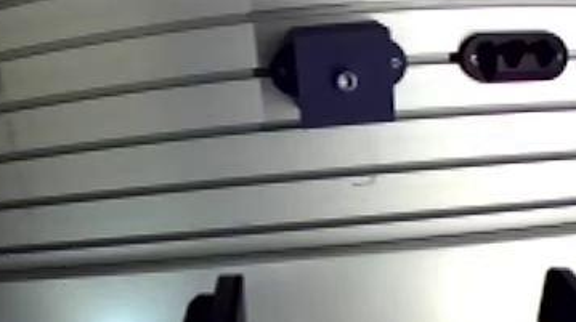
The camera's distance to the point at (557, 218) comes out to 58.1cm.
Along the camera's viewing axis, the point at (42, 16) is 52.5cm out.
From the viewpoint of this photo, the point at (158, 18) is 52.7cm away.
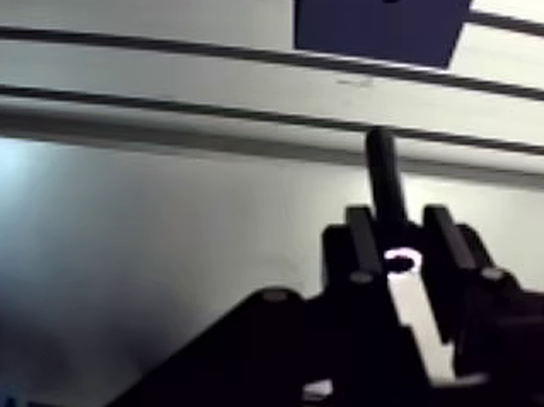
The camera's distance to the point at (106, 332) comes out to 65.7cm.
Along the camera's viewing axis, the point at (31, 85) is 40.9cm out.
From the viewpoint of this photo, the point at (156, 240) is 52.0cm away.
